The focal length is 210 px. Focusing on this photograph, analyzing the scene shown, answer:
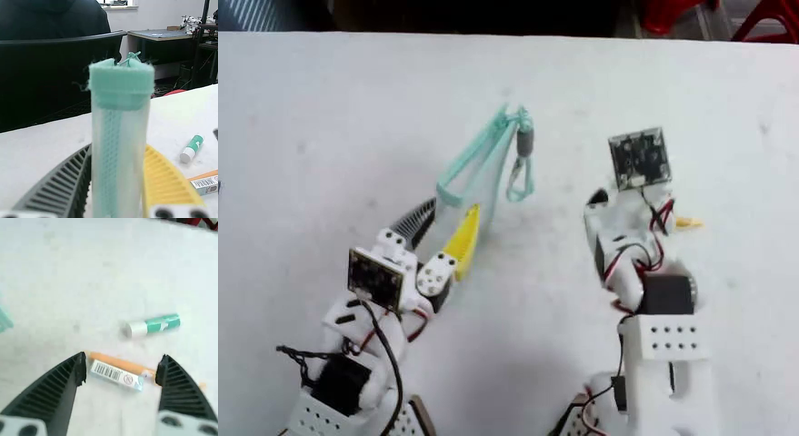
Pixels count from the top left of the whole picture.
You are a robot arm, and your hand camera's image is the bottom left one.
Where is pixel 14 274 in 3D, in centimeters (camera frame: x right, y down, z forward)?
(-14.9, -8.4, 32.7)

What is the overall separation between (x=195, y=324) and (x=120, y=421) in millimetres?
196

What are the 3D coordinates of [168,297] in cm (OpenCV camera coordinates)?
(10.2, -5.1, 36.2)

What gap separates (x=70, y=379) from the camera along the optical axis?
11.2 cm

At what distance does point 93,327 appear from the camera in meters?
0.305

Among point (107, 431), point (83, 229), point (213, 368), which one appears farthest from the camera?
point (83, 229)

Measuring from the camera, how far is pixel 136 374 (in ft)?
0.945

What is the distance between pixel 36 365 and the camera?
0.864 ft

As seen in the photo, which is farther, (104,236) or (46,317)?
(104,236)

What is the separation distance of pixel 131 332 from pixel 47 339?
0.122 meters

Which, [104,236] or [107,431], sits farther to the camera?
[104,236]

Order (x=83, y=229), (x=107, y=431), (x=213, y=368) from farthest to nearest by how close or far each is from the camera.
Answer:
(x=83, y=229), (x=213, y=368), (x=107, y=431)

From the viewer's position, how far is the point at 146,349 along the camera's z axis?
1.004ft

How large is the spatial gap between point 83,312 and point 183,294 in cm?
18.1

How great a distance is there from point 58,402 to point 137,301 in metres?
0.273

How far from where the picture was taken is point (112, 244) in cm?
40.0

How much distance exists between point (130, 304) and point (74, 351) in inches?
4.80

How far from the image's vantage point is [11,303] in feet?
0.983

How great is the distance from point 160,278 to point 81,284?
144 mm

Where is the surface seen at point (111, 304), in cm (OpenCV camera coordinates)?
(0.5, -3.6, 33.2)

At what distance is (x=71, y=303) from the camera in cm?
31.9

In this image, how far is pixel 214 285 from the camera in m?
0.396
